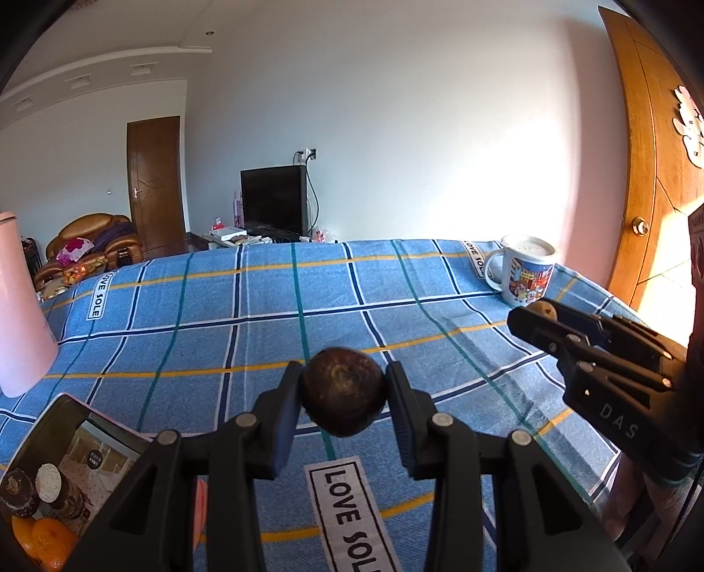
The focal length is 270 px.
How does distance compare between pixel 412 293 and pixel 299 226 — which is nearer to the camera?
pixel 412 293

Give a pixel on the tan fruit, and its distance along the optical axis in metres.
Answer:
(545, 309), 0.130 metres

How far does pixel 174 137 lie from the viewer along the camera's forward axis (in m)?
2.987

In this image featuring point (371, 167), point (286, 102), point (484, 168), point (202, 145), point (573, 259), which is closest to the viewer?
point (573, 259)

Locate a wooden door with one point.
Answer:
[651,166]

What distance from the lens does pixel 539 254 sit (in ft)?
1.016

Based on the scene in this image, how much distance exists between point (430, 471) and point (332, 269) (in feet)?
1.050

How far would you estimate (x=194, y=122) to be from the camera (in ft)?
8.874

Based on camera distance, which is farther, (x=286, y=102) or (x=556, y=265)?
(x=286, y=102)

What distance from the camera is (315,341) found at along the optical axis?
28.1cm

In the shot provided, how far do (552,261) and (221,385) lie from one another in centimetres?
44.1

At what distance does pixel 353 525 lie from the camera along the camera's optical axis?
11.6cm

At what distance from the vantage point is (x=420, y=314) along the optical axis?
33.5 cm

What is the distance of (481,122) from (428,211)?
507mm

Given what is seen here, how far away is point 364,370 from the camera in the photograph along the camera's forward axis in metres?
0.109

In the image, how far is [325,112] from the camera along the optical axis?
1351 millimetres

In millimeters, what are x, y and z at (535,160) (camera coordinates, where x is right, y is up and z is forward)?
(750, 552, 751)

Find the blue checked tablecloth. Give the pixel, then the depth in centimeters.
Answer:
[263, 317], 30.9 centimeters

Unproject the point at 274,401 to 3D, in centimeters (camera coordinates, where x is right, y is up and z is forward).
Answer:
(-2.5, -3.6, 8.8)

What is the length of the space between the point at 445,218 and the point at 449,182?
0.173 meters

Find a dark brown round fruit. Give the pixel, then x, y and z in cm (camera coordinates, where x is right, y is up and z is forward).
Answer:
(344,389), at (0.0, -3.4, 10.1)
